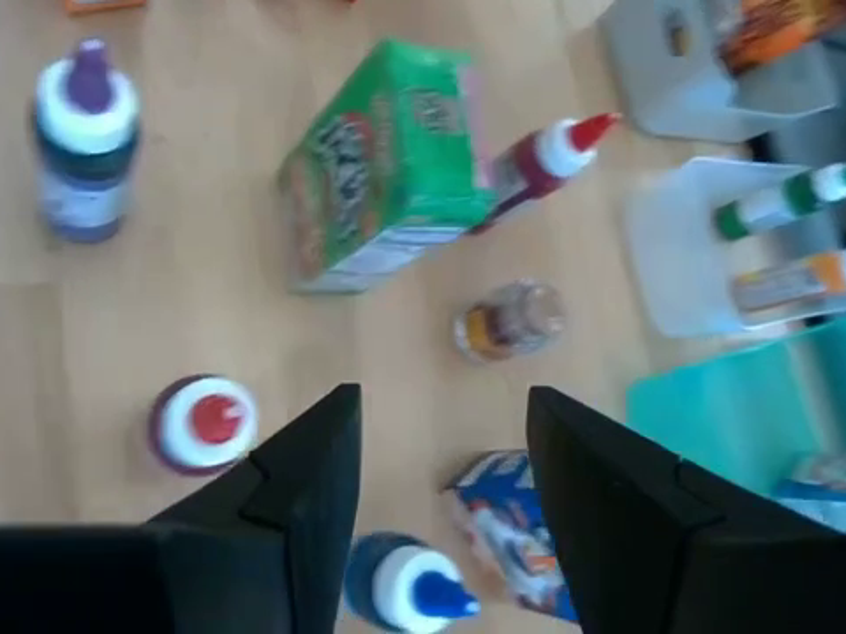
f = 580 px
Is the red-tipped bottle at pixel column 536, row 162 positioned to the left or right of the gripper in this frame? Tell me briefly. Easy: right.
How far vertically does the red-tipped bottle at pixel column 536, row 162 sit from the gripper's forward line, in the gripper's own frame? Give it in centimetres. Tell me briefly. Shift 2.4cm up to line up.
What's the approach-axis offset to the red-tipped bottle at pixel column 536, row 162 from the fingertips? Give it in centimetres. Tell me briefly. About 21.7cm along the axis.
